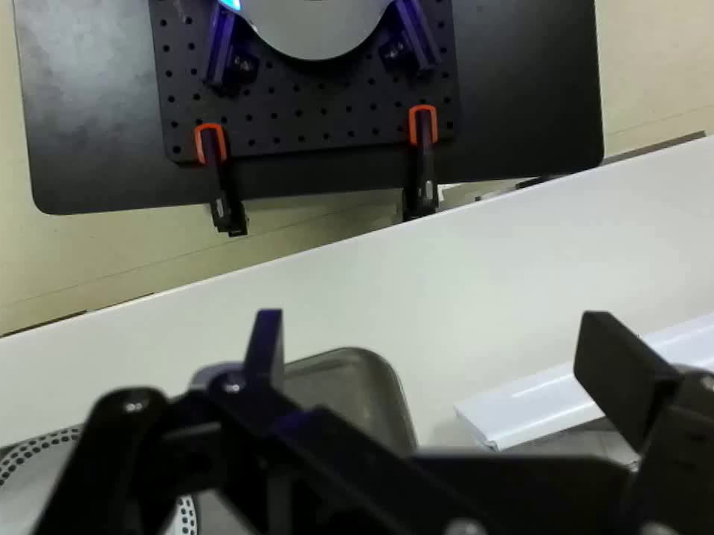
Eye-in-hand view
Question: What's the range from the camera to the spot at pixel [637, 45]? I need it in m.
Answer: approx. 1.45 m

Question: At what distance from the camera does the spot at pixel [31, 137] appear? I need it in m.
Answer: approx. 0.56 m

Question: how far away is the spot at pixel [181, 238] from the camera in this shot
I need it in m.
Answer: approx. 1.42 m

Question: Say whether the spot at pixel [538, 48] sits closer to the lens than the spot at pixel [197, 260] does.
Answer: yes

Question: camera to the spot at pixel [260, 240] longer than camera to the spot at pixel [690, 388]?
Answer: yes

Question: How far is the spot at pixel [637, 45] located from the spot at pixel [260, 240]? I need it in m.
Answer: approx. 1.10 m

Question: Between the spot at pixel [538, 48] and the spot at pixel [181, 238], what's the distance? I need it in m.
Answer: approx. 1.06 m

